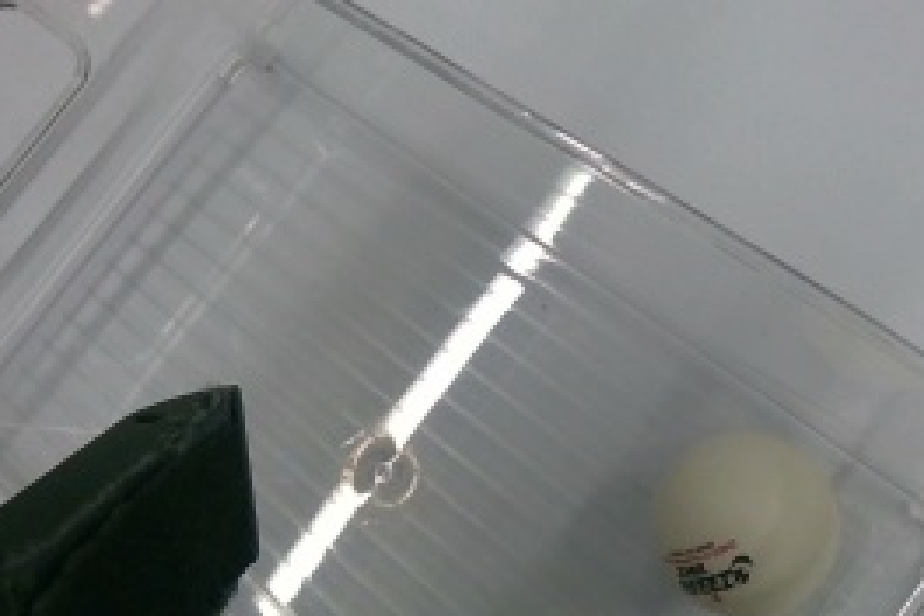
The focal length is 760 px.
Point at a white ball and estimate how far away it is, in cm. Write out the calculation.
Location: (743, 502)
Endpoints: (659, 525), (838, 525)
Span in the image = 838 − 659 = 179 px
Real span ≈ 3.7 cm
Distance from the camera = focal length × real span ÷ span in the image = 760 × 3.7 ÷ 179 = 15.7 cm
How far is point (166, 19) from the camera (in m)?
0.257
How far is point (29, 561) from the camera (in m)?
0.056
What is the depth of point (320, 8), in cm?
24.8
